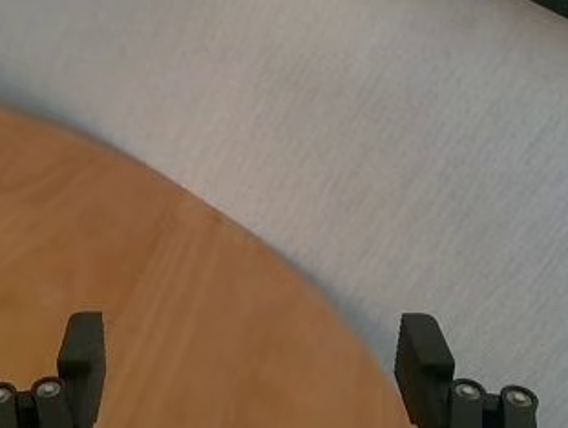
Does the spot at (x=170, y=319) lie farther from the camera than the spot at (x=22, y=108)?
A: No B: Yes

A

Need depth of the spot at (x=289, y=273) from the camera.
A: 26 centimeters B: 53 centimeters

B

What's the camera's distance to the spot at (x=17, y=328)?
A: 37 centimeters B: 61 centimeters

A

